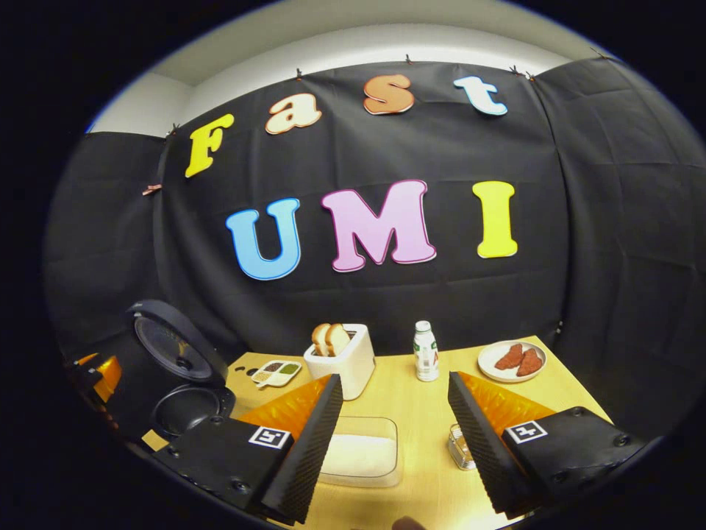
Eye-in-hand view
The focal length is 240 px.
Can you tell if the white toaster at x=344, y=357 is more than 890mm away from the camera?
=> No.
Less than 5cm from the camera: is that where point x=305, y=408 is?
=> No.
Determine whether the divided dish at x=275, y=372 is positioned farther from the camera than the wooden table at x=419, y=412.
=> Yes.
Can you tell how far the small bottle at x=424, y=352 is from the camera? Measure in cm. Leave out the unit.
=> 55.3
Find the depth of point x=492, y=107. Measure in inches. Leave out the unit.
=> 26.0
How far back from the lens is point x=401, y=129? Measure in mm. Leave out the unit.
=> 740
